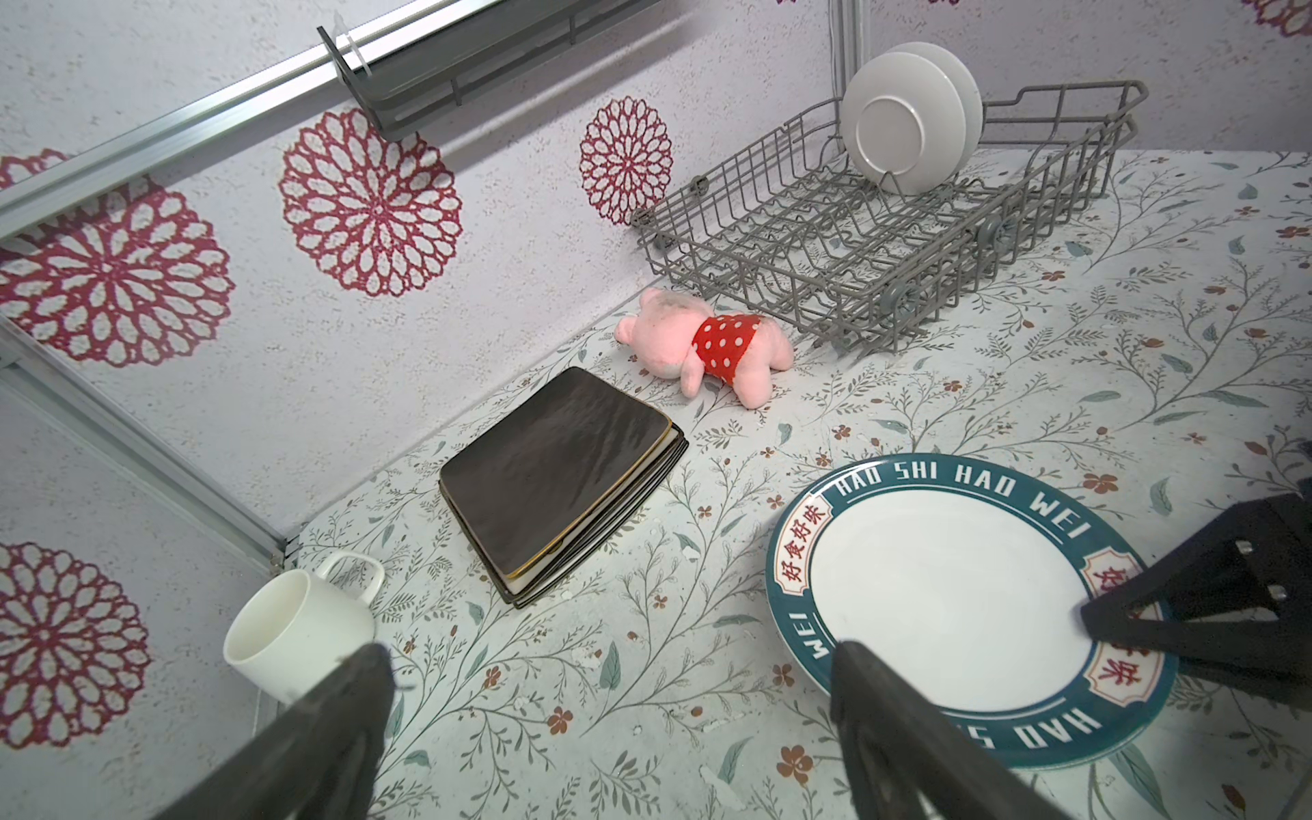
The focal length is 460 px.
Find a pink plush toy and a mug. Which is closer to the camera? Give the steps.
Pink plush toy: pixel (685, 343), depth ≈ 51.7 cm
Mug: pixel (303, 624), depth ≈ 39.2 cm
Compare the depths: 39.2 < 51.7
Closer to the camera: mug
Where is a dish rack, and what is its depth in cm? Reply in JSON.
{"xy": [844, 257], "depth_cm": 60.8}
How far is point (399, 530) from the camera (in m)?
0.56
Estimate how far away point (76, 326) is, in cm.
49.7
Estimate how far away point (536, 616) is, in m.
0.41
